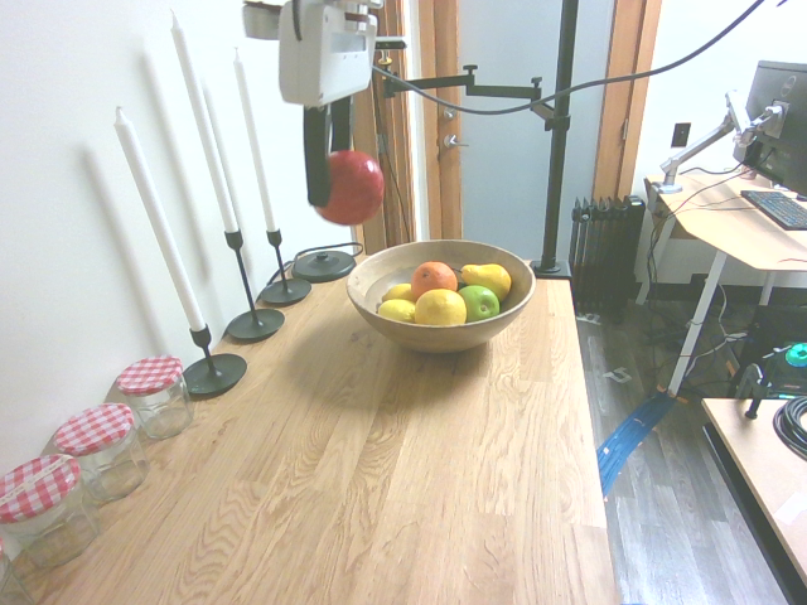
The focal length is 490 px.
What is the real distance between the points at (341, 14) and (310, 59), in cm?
6.3
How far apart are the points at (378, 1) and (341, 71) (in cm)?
6.8
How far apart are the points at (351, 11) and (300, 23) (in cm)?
8.3
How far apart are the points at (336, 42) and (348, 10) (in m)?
0.035
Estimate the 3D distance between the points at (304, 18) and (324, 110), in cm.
7.9
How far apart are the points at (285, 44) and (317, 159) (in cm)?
10.8
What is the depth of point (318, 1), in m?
0.367
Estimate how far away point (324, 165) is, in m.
0.463
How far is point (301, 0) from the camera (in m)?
0.353
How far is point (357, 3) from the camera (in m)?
0.417
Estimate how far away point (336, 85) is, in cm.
41.8
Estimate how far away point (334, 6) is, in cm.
38.5
